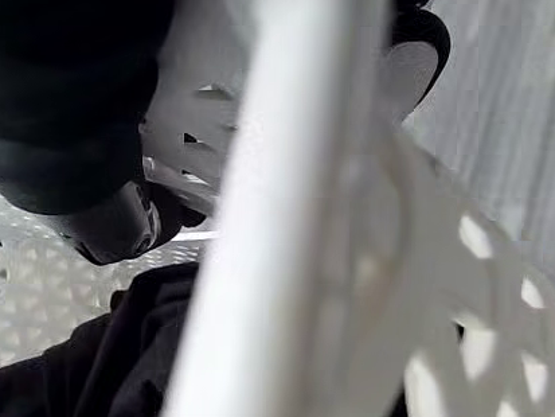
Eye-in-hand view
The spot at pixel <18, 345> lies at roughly 7.7 inches from the camera.
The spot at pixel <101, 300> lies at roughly 8.9 inches from the camera.
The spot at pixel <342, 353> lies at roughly 2.7 inches from the camera.
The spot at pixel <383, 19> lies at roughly 3.3 inches from the camera.
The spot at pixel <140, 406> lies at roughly 5.1 inches from the camera.
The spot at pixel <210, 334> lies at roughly 2.4 inches from the camera.
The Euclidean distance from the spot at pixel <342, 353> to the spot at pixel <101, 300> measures 7.6 inches.
